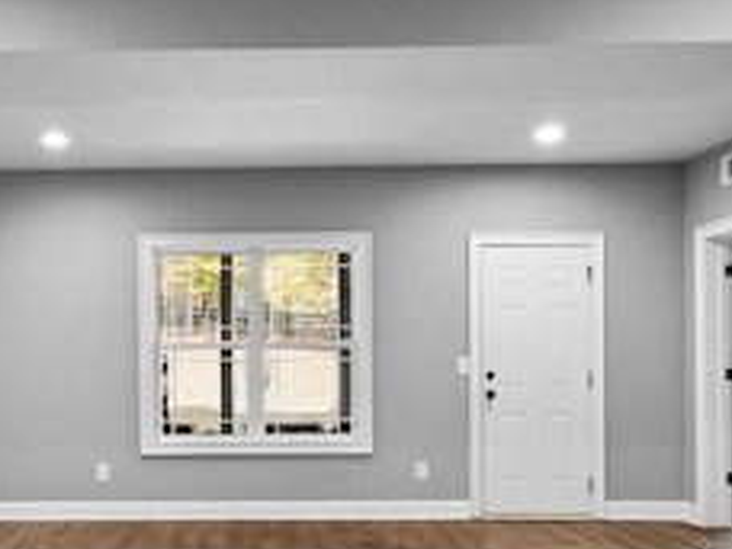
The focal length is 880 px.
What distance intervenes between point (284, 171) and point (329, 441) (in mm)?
2022

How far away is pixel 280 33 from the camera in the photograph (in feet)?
10.4

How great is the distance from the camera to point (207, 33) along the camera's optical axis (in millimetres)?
3129

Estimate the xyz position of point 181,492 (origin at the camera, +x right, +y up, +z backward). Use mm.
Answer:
(-1390, -1629, -6277)

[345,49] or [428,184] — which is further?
[428,184]

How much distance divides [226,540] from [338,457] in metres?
1.19

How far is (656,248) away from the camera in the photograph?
685cm

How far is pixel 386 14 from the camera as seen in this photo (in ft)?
10.6

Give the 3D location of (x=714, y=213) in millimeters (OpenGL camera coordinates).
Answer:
(2309, 375, -6472)

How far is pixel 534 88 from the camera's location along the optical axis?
3.78 meters

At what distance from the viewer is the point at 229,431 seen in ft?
21.1

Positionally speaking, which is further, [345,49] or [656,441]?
[656,441]

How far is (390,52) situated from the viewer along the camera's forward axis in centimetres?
327

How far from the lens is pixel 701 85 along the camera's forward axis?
3.81 m

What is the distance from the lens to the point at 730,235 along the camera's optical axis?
6405mm

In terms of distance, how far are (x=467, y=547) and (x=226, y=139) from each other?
300 centimetres

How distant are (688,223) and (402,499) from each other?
288cm

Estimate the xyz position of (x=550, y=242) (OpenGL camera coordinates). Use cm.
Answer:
(130, 20, -678)

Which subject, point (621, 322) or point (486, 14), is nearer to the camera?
point (486, 14)

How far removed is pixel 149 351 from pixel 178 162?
55.0 inches

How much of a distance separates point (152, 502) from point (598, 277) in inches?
145
